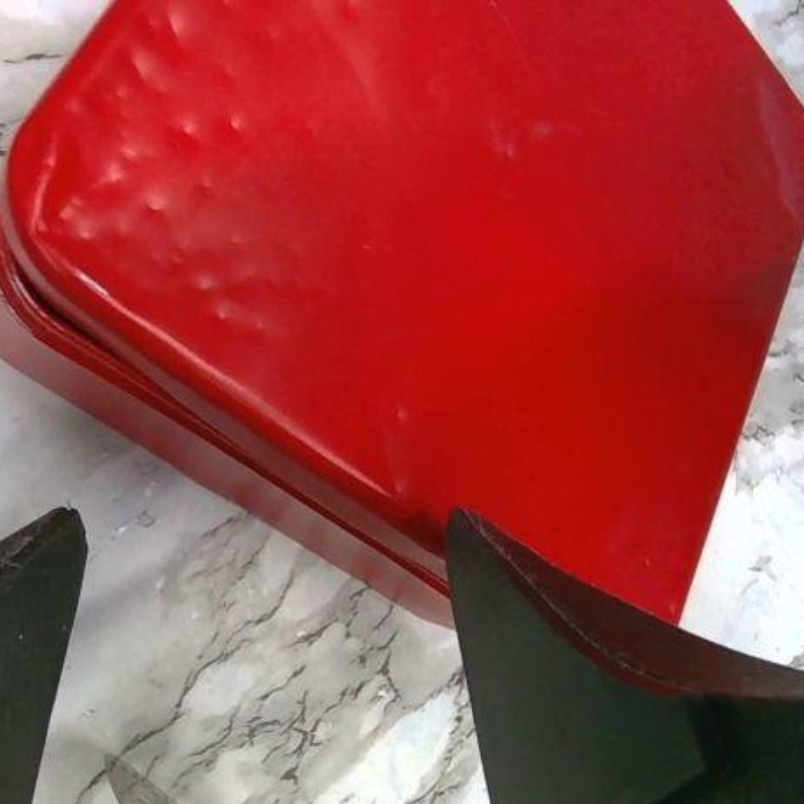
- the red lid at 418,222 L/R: right
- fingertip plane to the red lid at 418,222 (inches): 2.0
